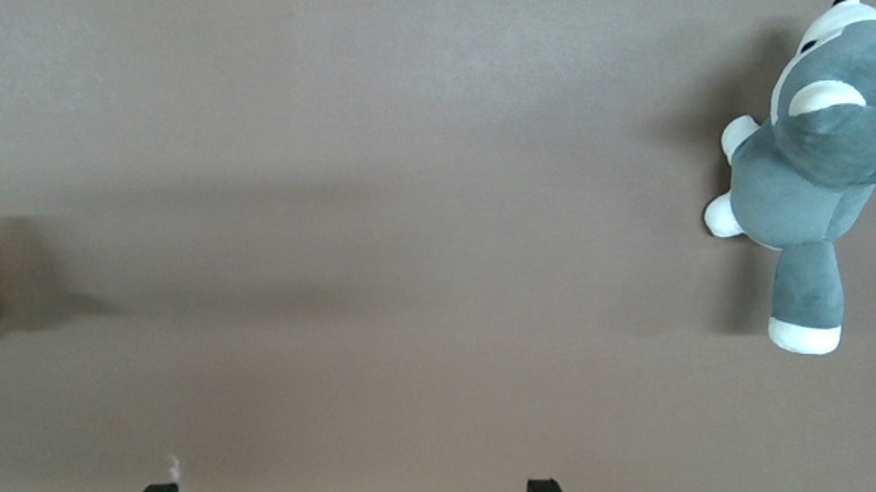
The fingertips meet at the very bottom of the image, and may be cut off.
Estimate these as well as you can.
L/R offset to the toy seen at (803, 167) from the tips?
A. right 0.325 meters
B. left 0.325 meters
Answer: A. right 0.325 meters
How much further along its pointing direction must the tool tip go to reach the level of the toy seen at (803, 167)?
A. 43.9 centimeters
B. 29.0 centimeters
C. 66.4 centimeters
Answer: B. 29.0 centimeters
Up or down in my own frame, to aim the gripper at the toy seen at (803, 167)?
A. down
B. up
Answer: B. up
